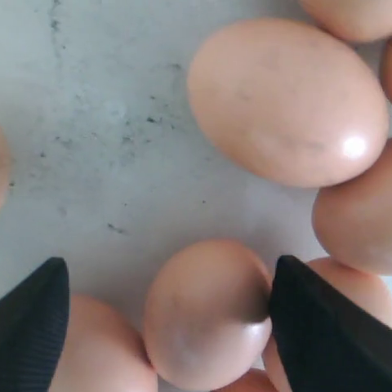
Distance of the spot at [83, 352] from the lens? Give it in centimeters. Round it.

The spot at [83, 352] sits about 12 cm away.

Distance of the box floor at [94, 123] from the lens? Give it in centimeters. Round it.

The box floor at [94, 123] sits about 15 cm away.

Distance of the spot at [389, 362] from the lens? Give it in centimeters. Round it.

The spot at [389, 362] sits about 7 cm away.

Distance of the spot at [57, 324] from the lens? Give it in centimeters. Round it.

The spot at [57, 324] sits about 10 cm away.

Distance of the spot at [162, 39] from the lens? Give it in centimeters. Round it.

The spot at [162, 39] sits about 14 cm away.

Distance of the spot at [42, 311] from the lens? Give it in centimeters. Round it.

The spot at [42, 311] sits about 9 cm away.

